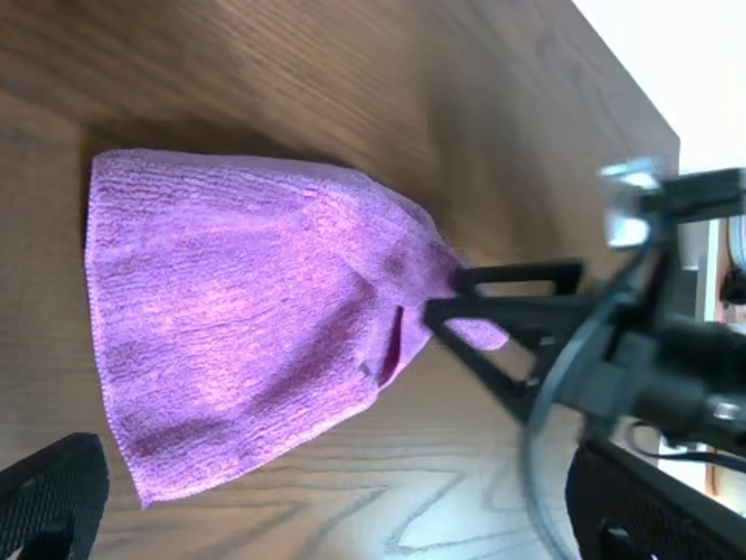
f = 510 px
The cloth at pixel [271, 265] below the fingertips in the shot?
No.

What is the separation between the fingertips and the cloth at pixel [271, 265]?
Around 0.204 m.

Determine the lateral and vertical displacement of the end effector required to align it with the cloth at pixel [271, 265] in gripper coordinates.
0.035 m left / 0.048 m down.

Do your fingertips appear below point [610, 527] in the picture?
No.

